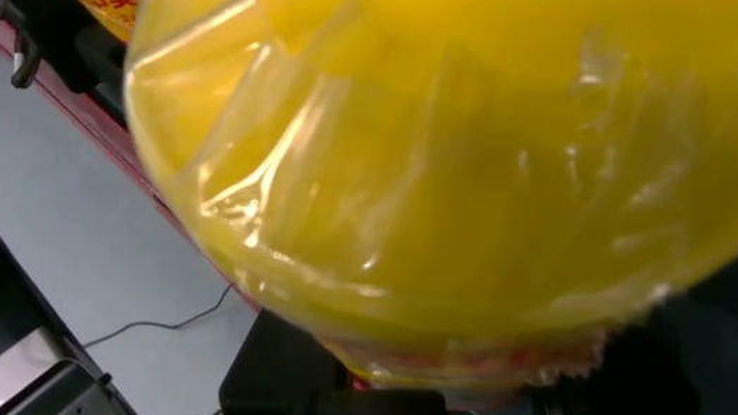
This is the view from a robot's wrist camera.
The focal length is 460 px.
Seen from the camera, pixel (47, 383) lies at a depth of 0.49 metres.
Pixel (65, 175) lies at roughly 1.56 metres from the camera.
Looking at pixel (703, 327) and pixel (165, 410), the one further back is pixel (165, 410).
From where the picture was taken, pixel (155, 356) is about 1.26 metres away.
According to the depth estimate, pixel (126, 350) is 1.28 metres from the camera.
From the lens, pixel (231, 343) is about 1.23 metres away.
